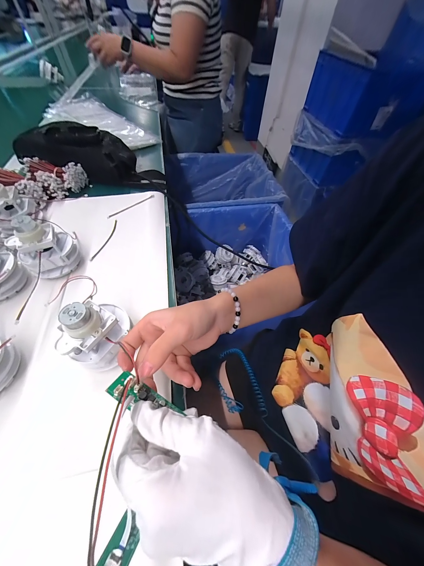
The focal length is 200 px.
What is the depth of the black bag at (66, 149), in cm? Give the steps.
Opposite edges: (18, 136), (135, 172)
Actual size: about 29.1 cm
Size in pixels = sqrt((135 - 18)^2 + (172 - 136)^2) = 122 px
Distance from the camera = focal length * actual size / size in pixels = 200 * 29.1 / 122 = 47.7 cm
